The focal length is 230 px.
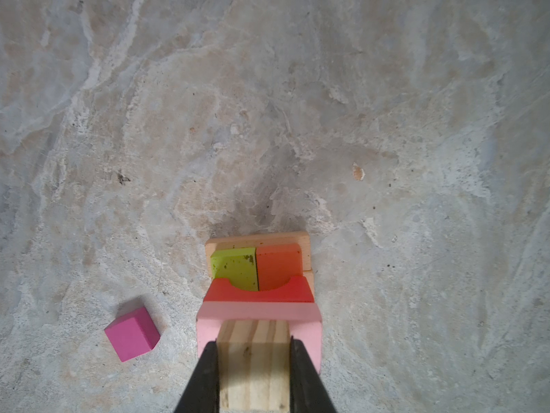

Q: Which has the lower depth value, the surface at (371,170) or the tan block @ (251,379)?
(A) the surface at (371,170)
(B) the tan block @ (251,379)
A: (B) the tan block @ (251,379)
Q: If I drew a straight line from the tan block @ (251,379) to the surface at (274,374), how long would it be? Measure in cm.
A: 0.8 centimeters
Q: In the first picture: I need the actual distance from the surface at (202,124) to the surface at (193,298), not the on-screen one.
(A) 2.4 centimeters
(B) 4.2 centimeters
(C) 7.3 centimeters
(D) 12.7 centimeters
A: (D) 12.7 centimeters
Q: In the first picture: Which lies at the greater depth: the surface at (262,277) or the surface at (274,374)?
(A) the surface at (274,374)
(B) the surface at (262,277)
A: (B) the surface at (262,277)
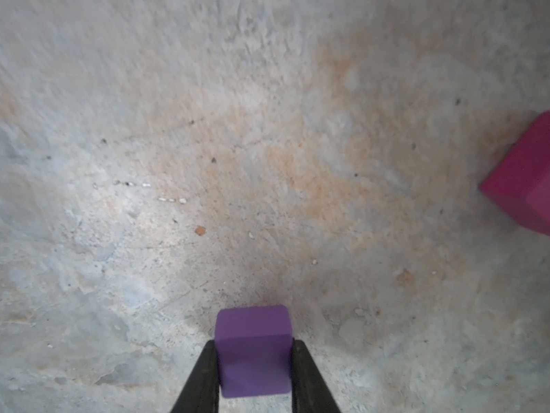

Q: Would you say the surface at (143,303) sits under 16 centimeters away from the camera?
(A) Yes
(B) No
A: (A) Yes
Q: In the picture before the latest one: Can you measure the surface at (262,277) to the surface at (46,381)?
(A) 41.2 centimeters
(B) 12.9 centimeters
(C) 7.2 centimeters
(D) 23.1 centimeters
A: (D) 23.1 centimeters
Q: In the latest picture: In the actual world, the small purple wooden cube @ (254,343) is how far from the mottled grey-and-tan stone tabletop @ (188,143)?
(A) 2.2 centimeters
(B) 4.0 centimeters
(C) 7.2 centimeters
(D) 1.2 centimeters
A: (C) 7.2 centimeters
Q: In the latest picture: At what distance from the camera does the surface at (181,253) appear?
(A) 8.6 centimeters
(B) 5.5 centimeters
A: (A) 8.6 centimeters
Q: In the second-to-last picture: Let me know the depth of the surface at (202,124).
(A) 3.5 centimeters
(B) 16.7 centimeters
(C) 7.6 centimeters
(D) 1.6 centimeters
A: (B) 16.7 centimeters
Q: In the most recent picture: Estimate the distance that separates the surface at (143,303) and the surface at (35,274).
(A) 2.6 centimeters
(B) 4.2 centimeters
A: (B) 4.2 centimeters
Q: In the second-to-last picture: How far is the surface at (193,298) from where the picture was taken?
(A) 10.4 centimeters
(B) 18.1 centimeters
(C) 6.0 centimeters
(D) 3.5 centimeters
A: (B) 18.1 centimeters
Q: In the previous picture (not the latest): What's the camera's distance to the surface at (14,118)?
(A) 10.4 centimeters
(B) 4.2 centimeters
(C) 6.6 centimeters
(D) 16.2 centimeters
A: (D) 16.2 centimeters
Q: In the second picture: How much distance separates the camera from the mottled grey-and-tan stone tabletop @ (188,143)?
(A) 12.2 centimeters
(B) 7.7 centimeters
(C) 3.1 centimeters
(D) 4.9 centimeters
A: (B) 7.7 centimeters
